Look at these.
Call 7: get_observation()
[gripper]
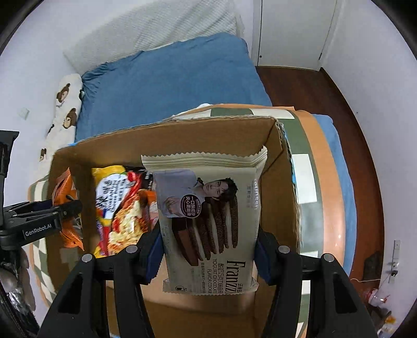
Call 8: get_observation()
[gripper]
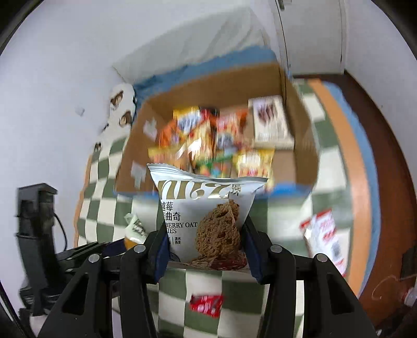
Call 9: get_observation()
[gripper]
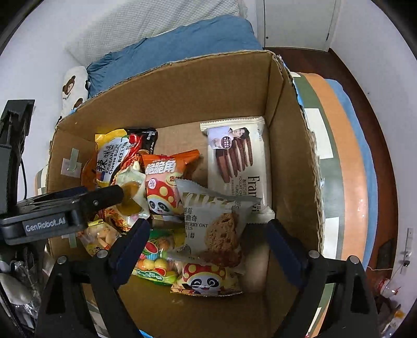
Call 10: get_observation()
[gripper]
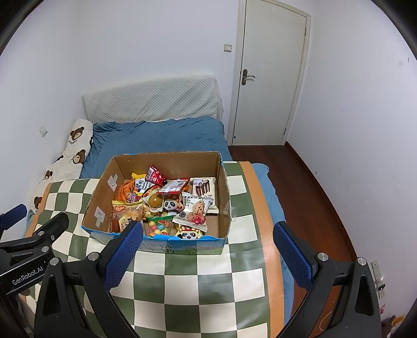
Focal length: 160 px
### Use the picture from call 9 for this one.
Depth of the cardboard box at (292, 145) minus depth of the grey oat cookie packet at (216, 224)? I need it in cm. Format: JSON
{"value_cm": -2.1}

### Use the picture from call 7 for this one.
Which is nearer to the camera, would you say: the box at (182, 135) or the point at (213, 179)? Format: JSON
{"value": "point at (213, 179)"}

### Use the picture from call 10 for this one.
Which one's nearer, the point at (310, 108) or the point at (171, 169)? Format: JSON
{"value": "point at (171, 169)"}

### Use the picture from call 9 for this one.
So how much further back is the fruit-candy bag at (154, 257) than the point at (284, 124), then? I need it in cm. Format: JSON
{"value_cm": 5.2}

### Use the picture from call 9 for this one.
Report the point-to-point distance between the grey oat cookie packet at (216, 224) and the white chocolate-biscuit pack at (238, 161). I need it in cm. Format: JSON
{"value_cm": 6.7}

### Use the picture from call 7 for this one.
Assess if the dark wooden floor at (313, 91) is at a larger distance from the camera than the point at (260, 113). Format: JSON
{"value": true}

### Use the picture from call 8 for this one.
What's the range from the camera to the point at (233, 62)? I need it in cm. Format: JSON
{"value_cm": 104.0}

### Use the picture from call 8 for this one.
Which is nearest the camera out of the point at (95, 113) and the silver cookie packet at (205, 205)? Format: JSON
{"value": "silver cookie packet at (205, 205)"}

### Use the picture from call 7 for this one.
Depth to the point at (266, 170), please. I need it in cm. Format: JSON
{"value_cm": 17.7}

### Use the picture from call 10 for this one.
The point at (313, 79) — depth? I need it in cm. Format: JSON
{"value_cm": 128.9}

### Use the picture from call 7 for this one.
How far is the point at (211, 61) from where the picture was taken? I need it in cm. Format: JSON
{"value_cm": 77.3}

